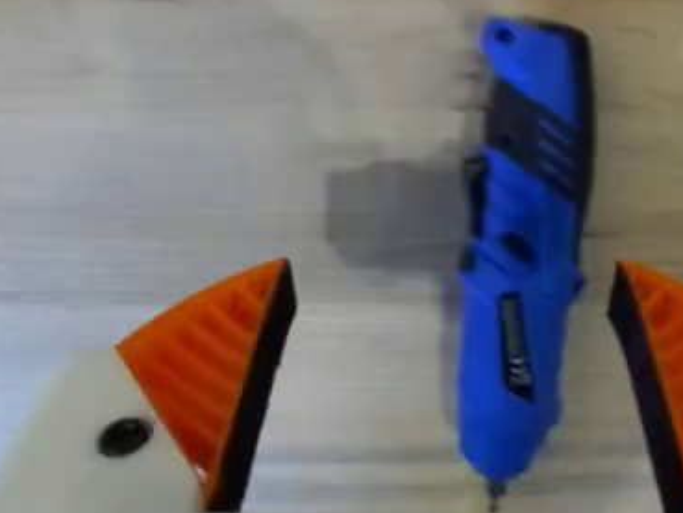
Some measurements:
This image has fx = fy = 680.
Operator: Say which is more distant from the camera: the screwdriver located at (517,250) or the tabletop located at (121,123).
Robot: The tabletop.
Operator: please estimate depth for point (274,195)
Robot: 320 millimeters.
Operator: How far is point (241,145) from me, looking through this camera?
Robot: 316 millimeters.
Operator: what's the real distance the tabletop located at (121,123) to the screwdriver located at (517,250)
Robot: 185 millimeters.
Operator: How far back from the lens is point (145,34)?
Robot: 309 millimeters.
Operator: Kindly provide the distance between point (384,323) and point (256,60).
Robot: 134 millimeters.
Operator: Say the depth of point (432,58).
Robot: 294 millimeters.
